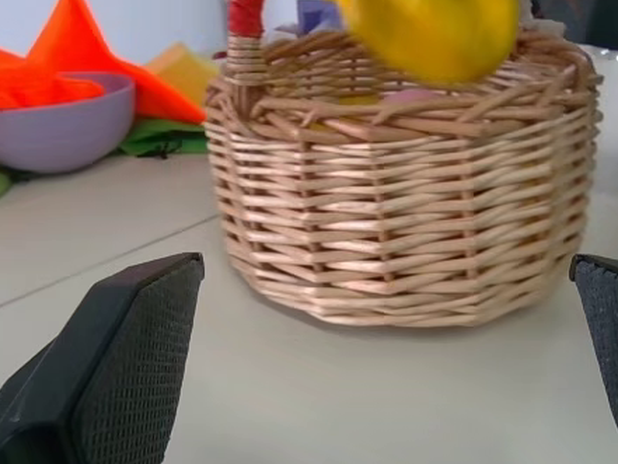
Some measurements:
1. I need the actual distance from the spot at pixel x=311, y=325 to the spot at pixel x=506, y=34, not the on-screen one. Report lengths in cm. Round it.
approx. 16 centimeters
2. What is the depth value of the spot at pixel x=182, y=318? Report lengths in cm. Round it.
approx. 9 centimeters
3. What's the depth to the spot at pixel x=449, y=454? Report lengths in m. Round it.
approx. 0.20 meters
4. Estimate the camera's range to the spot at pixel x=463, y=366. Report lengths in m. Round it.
approx. 0.23 meters
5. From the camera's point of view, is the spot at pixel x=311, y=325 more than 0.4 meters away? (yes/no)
no
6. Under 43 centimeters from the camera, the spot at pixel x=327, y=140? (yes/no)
yes
